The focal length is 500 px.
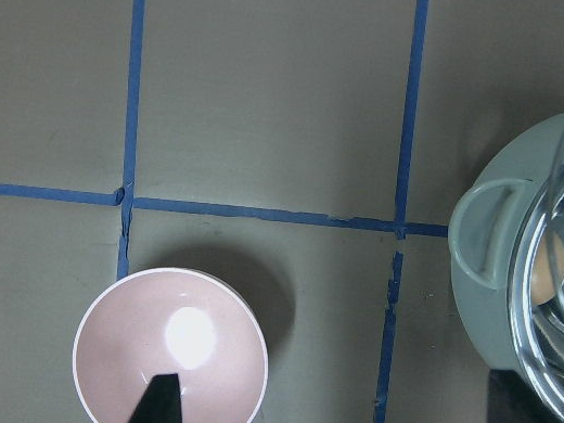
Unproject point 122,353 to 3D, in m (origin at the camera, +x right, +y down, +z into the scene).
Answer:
(-0.136, 0.120, 0.431)

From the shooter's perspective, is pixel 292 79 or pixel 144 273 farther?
pixel 292 79

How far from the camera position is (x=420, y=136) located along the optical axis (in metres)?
0.429

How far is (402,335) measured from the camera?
44.5 centimetres

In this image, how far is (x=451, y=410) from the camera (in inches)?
17.67

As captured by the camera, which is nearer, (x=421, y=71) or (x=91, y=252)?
(x=421, y=71)

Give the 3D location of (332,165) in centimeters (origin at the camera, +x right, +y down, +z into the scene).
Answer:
(4.4, -4.0, 43.5)

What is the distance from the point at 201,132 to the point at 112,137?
7.8 cm

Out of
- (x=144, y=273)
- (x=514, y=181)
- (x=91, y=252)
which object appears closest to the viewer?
(x=514, y=181)

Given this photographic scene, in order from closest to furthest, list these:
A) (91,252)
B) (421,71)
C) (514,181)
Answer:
(514,181) < (421,71) < (91,252)

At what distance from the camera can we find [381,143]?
43.1 centimetres

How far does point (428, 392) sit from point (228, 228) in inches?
9.08

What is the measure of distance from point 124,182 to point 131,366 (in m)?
0.159

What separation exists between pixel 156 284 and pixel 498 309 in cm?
26.1

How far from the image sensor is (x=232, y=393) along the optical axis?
430 mm

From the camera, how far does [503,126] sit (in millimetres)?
425

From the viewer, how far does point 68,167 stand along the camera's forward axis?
44.6 centimetres

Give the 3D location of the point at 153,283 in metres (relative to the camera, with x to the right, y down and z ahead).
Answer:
(-0.105, 0.059, 0.414)

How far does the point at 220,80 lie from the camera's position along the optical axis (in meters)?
0.433

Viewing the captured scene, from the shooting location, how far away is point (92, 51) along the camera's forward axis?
0.436 metres

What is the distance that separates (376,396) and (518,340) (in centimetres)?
18.0

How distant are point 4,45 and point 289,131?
10.16 inches
